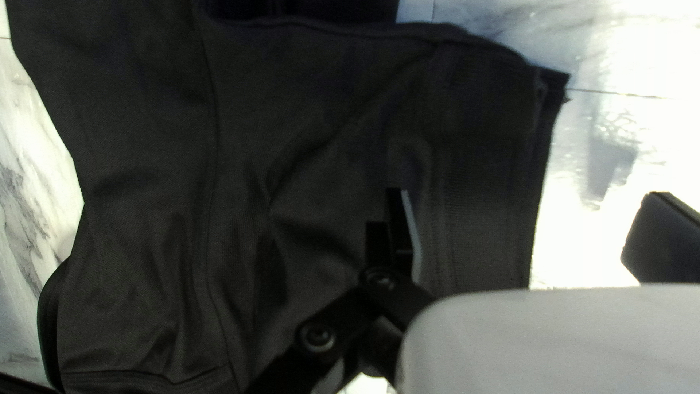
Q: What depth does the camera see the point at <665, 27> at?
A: About 137 millimeters.
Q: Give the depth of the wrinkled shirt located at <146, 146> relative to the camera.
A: I'd estimate 201 millimeters.
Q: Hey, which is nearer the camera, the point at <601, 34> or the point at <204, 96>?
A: The point at <601, 34>.
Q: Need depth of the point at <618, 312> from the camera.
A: 72 millimeters.
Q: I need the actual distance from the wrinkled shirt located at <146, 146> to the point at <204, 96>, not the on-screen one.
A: Estimated: 44 millimeters.
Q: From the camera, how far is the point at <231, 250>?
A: It's roughly 210 millimeters from the lens.
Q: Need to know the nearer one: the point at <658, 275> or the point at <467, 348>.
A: The point at <467, 348> is nearer the lens.
